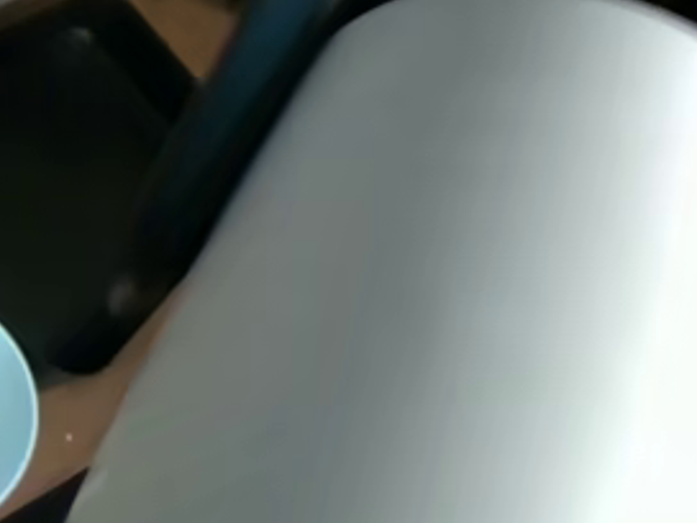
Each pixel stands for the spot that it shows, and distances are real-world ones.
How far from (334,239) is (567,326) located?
0.02m

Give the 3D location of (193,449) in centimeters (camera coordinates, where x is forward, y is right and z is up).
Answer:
(7.2, -1.2, -1.5)

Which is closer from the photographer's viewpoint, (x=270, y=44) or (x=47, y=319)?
(x=270, y=44)

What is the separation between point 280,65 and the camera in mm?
99

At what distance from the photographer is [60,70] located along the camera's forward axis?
607 mm

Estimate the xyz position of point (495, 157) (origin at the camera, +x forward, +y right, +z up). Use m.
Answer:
(0.078, 0.014, 0.010)

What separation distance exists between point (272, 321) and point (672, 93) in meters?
0.05

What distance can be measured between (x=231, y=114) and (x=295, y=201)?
17 millimetres

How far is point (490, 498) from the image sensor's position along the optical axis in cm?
6.2

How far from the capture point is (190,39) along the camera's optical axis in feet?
2.37

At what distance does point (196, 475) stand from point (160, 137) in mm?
611

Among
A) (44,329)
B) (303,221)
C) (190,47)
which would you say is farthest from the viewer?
(190,47)

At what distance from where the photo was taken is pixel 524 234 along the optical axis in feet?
0.24

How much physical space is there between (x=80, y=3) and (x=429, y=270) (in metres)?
0.63

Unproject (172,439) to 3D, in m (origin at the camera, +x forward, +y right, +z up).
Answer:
(0.074, -0.014, -0.015)

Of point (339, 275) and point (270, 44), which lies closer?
point (339, 275)

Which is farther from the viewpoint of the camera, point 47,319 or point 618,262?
point 47,319

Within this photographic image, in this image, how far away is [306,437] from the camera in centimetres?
6.7

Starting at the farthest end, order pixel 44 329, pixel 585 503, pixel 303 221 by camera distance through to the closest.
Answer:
pixel 44 329 → pixel 303 221 → pixel 585 503

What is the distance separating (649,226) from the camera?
74 mm

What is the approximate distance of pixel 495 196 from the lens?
7.6 cm

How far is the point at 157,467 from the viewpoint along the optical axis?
0.07 m
